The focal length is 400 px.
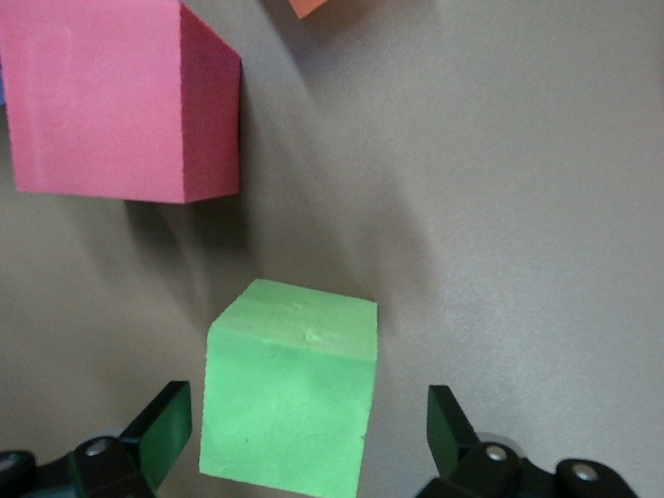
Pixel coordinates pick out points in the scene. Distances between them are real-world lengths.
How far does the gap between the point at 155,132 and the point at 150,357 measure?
0.428ft

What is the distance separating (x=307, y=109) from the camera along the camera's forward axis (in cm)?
17.6

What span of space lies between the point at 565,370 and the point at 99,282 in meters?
0.234

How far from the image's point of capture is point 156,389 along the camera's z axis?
212 millimetres

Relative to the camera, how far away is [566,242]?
0.587ft

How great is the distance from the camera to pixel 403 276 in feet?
0.618

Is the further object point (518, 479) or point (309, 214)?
point (309, 214)

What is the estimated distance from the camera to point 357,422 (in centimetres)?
13.8

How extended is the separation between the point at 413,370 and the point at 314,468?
0.243 feet

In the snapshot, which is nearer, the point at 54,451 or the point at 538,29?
the point at 538,29

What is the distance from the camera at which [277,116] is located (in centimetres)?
17.8

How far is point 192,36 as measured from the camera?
0.414 ft

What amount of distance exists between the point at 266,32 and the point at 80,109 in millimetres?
84

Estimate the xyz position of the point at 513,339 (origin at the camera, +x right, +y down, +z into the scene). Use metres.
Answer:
(0.085, 0.041, 0.190)

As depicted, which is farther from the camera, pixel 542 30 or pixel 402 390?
pixel 402 390

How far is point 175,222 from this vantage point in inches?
7.57

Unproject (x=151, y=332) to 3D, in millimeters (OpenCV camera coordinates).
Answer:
(-94, 41, 205)
